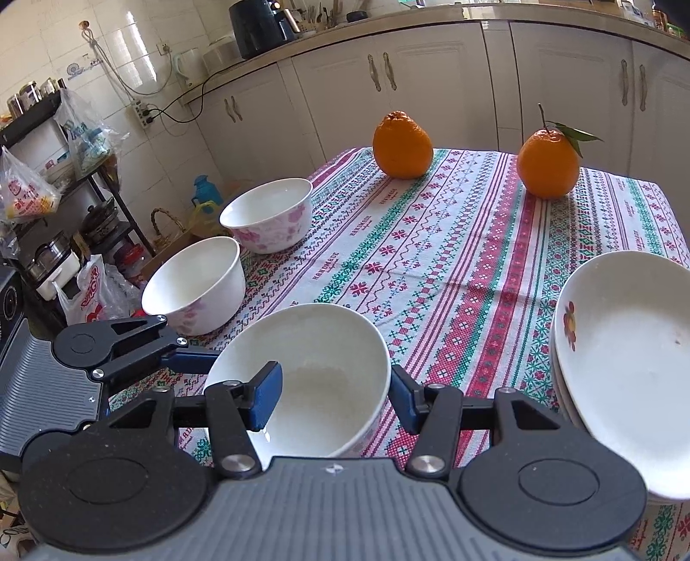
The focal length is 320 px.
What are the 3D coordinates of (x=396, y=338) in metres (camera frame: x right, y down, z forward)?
(0.046, 0.031, 0.235)

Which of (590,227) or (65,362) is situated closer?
(65,362)

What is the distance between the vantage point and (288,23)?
988 millimetres

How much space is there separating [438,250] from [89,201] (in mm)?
1686

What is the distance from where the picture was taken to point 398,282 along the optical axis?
27.7 centimetres

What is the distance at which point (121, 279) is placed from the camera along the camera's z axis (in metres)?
1.01

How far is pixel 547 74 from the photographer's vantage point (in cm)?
60.0

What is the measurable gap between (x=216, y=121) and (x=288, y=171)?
53.7 cm

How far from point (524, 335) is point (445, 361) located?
64 millimetres

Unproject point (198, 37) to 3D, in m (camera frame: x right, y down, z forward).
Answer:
(-0.837, -1.597, 1.363)

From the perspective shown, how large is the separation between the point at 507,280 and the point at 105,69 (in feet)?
6.42

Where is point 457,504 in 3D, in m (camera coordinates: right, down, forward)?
(0.021, 0.035, 0.043)

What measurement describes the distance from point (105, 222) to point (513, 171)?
5.075ft

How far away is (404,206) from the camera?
0.36 metres

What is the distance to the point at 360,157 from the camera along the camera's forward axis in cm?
51.2

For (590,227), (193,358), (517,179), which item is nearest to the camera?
(193,358)

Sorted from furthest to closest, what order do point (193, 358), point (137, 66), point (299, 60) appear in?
point (137, 66)
point (299, 60)
point (193, 358)

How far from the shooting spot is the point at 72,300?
94.7 cm

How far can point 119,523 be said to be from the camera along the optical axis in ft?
0.10

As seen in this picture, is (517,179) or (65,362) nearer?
(65,362)

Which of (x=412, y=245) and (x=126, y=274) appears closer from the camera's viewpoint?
(x=412, y=245)

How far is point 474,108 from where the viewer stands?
826mm

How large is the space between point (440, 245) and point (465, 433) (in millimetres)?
187
